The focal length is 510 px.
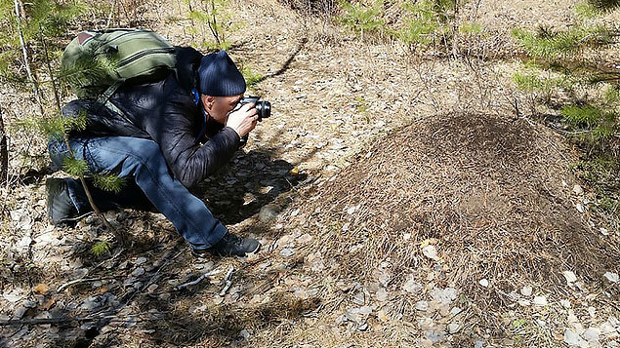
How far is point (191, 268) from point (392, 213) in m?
1.40

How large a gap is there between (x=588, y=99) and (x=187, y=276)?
204 inches

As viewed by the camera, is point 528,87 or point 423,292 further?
point 528,87

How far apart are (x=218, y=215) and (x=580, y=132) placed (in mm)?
2749

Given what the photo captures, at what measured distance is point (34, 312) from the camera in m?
3.00

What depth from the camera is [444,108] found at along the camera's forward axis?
18.0 feet

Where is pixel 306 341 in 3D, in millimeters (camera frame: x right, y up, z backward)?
(-20, -911, -2788)

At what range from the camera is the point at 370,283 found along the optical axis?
3.16 metres

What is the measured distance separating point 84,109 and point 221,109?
2.87ft

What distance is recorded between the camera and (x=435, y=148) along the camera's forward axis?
12.8ft

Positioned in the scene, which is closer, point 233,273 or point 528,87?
point 233,273

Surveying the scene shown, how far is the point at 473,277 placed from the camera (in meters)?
3.05

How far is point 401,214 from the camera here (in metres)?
3.47

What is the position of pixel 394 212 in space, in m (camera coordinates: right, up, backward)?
(0.59, -0.26, -3.51)

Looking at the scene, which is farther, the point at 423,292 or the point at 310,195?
the point at 310,195

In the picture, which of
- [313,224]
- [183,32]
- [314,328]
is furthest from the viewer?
[183,32]

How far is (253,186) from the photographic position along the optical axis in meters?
4.39

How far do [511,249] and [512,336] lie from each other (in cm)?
60

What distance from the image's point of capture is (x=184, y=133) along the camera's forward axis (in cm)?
320

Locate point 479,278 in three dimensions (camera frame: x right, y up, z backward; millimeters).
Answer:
(1021, -627, -3049)

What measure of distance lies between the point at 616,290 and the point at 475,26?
189 inches

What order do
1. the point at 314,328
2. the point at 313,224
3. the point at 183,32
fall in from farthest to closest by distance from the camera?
the point at 183,32 → the point at 313,224 → the point at 314,328

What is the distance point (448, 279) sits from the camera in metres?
3.08
